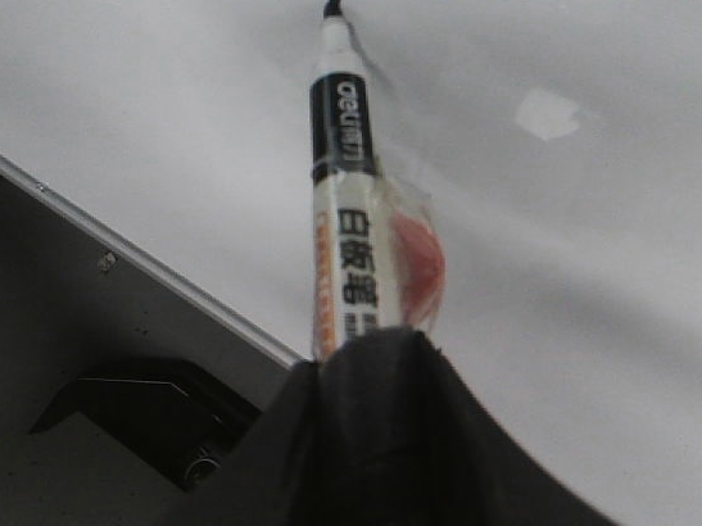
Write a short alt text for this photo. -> Gripper holding a whiteboard marker over a white surface
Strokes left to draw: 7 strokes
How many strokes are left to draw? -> 7 strokes
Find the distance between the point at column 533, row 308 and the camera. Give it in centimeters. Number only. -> 20.2
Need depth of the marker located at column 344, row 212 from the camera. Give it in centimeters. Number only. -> 12.7
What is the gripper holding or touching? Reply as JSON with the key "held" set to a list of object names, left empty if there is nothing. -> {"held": ["whiteboard marker"]}
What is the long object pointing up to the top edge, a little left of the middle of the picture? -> It is a whiteboard marker with a black tip.
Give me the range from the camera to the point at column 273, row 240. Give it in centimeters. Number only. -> 26.0
